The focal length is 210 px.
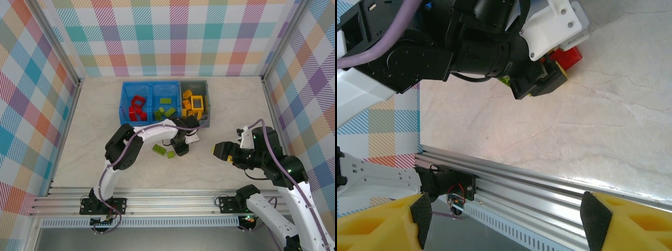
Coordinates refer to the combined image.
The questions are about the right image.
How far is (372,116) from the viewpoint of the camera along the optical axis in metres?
0.725

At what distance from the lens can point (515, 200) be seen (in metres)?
0.435

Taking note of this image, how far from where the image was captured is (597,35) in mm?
305

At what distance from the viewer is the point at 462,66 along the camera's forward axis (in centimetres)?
22.0

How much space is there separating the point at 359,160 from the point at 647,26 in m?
0.483

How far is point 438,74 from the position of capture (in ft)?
0.668

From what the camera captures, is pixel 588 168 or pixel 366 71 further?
pixel 588 168

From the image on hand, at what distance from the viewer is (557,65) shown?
280 mm

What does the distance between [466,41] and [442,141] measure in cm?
50.1

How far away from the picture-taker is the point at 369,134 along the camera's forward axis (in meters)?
0.718

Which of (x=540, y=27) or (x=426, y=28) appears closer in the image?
(x=426, y=28)

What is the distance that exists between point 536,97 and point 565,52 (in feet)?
0.324

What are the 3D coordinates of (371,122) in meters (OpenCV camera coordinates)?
(-0.462, -0.013, 0.723)

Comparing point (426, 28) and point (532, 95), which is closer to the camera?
point (426, 28)

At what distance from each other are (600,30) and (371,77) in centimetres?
30.4

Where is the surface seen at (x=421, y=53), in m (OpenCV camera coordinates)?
(-0.070, -0.063, 0.177)

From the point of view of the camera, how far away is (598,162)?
12.18 inches
